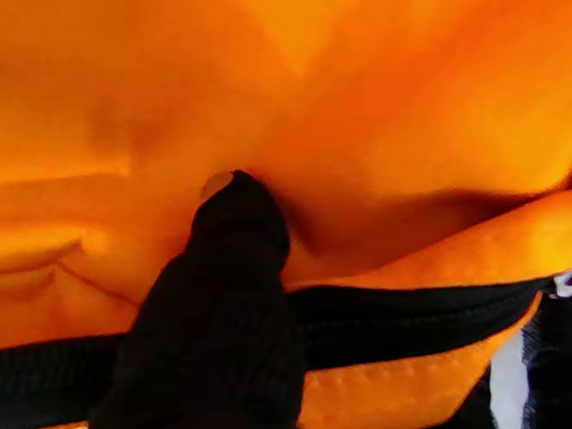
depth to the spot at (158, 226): 4.9 inches
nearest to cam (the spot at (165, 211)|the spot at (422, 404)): the spot at (422, 404)
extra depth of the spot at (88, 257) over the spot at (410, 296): 1.0 inches
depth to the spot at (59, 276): 5.1 inches
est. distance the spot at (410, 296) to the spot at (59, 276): 3.5 inches
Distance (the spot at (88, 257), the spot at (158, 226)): 0.8 inches
